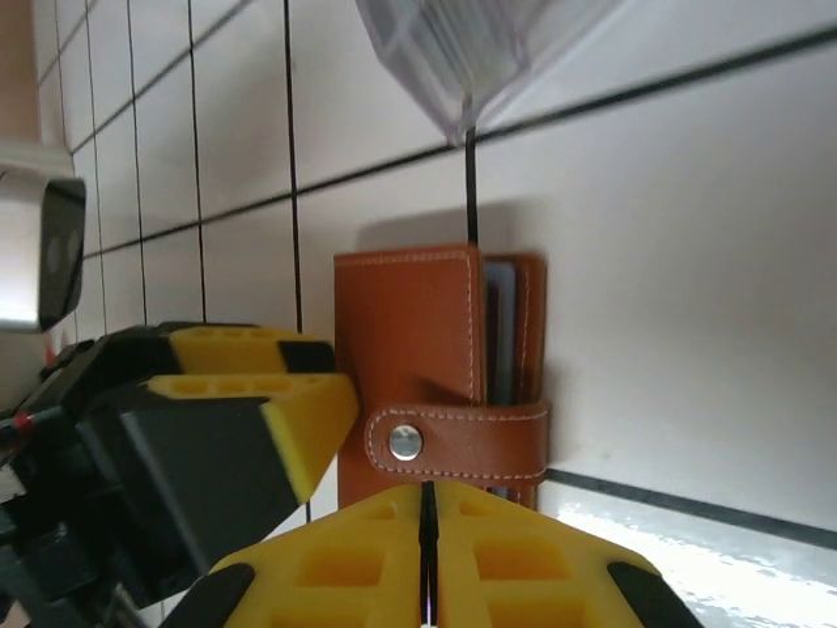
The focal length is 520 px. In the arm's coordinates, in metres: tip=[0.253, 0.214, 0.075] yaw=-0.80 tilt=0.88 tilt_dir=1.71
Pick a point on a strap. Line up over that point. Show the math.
Strap: pixel (461, 441)
Going straight down, the gripper lands at: (594, 445)
Gap right in the image ≈ -0.027 m
Gap up in the image ≈ 0.001 m
Image right, in the arm's axes = (cos(yaw), sin(yaw)) = (cos(-0.80), sin(-0.80)) = (0.697, -0.717)
Image up, in the arm's axes = (-sin(yaw), cos(yaw)) = (0.717, 0.697)
Move = gap right * image right + gap up * image up = -0.027 * (0.697, -0.717) + 0.001 * (0.717, 0.697) = (-0.018, 0.020) m
New position = tip + move = (0.253, 0.214) + (-0.018, 0.020) = (0.235, 0.234) m
Distance to move = sqrt((-0.018)^2 + 0.020^2) = 0.027 m
Lined up before the move (within 0.02 m)? 0.027 >= 0.02, so no
